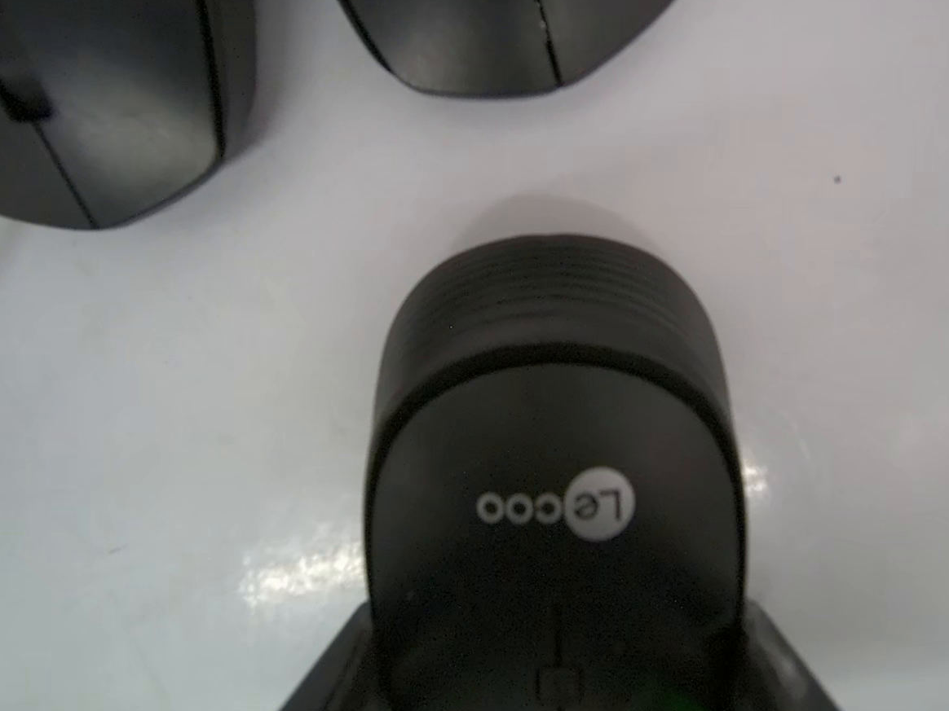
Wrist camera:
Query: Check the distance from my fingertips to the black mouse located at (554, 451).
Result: About 0.043 metres.
